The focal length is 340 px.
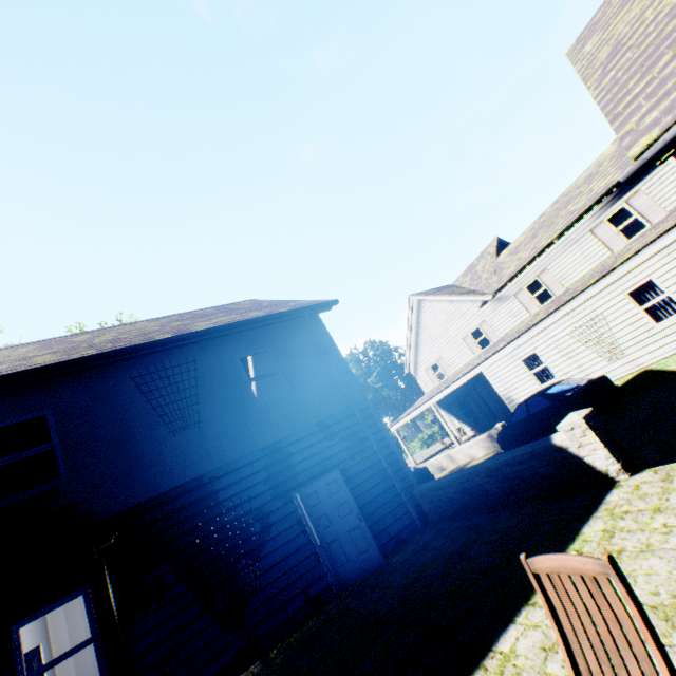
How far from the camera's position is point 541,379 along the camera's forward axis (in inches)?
629

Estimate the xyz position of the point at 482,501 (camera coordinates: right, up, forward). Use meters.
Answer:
(3.05, -3.46, 7.16)

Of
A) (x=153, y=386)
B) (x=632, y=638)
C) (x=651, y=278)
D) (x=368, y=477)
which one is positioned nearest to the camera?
(x=632, y=638)

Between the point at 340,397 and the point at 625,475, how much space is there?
20.9ft

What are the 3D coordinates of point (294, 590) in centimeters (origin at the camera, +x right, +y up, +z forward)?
(-90, -517, 691)

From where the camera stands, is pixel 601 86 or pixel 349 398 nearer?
pixel 601 86

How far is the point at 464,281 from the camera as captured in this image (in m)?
27.5

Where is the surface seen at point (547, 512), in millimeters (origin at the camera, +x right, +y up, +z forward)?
(3249, -2709, 5238)

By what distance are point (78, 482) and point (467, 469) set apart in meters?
7.93

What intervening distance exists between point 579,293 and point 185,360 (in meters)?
14.5

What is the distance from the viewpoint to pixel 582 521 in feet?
14.5

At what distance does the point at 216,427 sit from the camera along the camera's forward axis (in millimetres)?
8094

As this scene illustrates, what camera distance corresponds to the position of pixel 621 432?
8641 mm

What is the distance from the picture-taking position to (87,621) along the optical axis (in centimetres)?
1244

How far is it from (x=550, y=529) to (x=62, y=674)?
16.7 metres

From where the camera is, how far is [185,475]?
24.0ft

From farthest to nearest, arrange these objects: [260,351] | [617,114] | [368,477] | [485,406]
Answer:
1. [485,406]
2. [260,351]
3. [368,477]
4. [617,114]

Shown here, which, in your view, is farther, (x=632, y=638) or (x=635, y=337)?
(x=635, y=337)

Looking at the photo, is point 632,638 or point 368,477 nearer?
point 632,638

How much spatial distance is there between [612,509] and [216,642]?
6.81 m

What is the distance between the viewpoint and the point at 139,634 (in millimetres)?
5812

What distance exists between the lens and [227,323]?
9523 millimetres

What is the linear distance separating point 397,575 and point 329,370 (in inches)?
210
